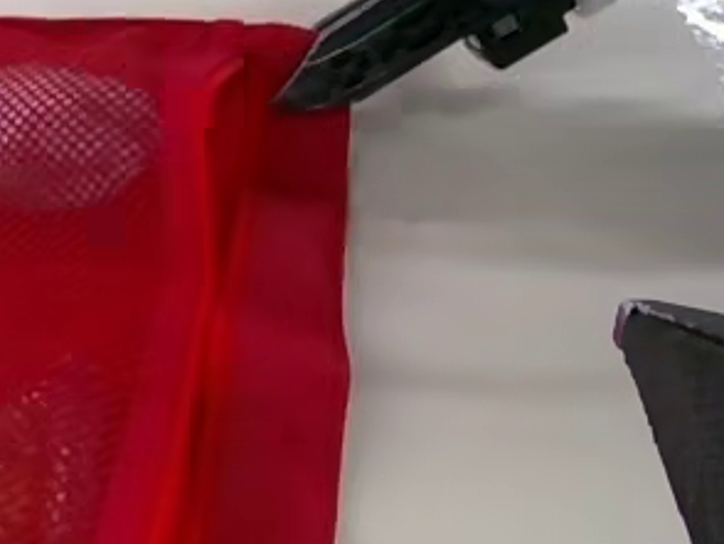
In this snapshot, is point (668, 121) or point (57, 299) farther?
point (668, 121)

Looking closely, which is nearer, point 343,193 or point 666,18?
point 343,193

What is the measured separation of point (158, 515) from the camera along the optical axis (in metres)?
0.221

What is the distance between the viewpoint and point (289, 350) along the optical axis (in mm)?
269

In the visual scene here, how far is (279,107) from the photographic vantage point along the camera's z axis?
1.119 feet

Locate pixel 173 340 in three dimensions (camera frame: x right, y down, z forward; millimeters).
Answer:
(-51, 19, 260)

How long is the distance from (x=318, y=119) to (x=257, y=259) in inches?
2.94

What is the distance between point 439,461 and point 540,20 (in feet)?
0.523

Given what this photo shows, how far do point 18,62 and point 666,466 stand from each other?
0.283 m

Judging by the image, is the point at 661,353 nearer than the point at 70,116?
Yes

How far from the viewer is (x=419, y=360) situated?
27.3cm

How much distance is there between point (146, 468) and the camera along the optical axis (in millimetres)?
230

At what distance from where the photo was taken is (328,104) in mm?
342

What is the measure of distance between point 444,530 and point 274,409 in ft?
0.172

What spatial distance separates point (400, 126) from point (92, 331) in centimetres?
14.4

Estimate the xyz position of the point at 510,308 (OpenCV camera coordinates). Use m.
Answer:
(0.042, 0.011, 0.291)

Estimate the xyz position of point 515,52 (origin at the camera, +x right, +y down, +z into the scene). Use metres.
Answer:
(0.051, -0.074, 0.338)

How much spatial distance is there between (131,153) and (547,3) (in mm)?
144

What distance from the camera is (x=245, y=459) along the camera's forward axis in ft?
0.794

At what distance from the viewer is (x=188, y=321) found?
26.6 cm

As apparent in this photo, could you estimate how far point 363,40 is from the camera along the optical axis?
32.8 cm

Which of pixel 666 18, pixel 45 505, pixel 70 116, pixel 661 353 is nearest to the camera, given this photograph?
pixel 661 353

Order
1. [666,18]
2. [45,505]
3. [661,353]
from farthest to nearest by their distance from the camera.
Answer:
[666,18] → [45,505] → [661,353]
